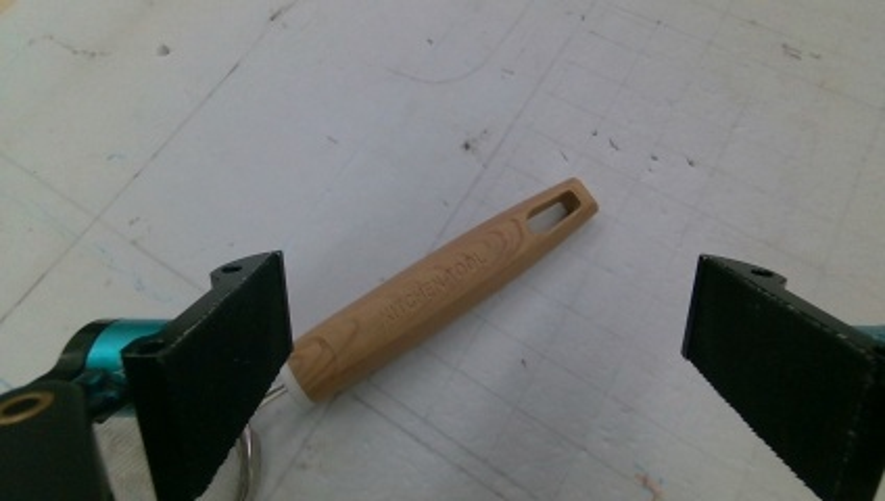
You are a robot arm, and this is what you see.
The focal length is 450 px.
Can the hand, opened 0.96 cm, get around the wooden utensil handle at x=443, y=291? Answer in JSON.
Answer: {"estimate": false}
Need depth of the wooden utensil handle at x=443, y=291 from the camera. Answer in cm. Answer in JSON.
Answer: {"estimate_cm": 14.9}
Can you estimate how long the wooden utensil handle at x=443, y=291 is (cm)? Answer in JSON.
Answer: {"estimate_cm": 11.9}
